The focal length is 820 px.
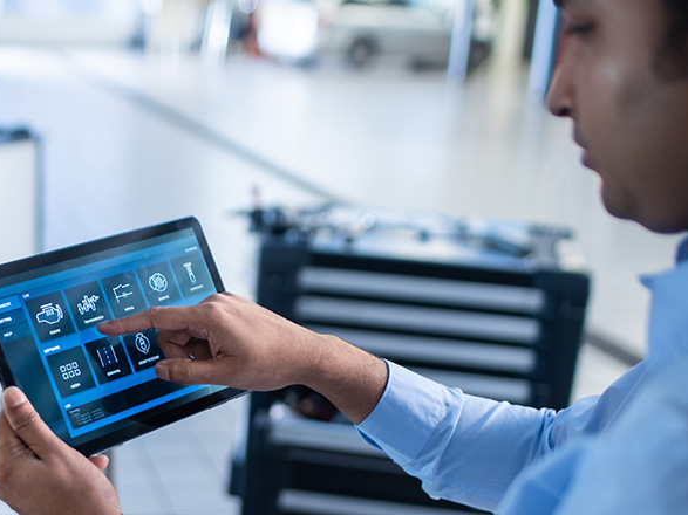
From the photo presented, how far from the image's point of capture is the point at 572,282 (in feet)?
6.72

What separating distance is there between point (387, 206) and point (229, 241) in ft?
4.55

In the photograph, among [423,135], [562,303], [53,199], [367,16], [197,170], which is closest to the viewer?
[562,303]

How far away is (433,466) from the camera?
1.08 m

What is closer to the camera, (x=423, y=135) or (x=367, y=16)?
(x=423, y=135)

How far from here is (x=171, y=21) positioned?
49.2 ft

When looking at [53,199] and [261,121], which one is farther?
[261,121]

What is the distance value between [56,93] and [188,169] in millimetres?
3798

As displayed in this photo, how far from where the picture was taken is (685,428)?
583 mm

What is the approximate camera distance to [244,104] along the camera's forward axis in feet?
31.9

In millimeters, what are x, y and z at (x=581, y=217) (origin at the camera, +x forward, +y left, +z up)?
(6017, -1744, 296)

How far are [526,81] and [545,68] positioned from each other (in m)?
1.71

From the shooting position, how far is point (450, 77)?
13.8 meters

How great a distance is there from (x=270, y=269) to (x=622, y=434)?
4.92ft

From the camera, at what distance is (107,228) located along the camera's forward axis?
5022mm

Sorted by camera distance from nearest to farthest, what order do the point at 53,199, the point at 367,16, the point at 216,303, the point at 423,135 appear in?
the point at 216,303
the point at 53,199
the point at 423,135
the point at 367,16

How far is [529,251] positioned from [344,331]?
1.74 feet

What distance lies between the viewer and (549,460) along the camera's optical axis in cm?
70

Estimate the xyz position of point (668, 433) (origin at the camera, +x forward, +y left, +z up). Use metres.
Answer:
(0.59, -0.23, -0.13)

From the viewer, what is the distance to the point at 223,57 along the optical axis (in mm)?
14720

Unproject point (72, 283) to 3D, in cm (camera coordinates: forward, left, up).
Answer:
(100, 33, -3)

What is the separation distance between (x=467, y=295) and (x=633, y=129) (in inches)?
55.7

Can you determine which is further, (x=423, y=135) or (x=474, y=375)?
(x=423, y=135)
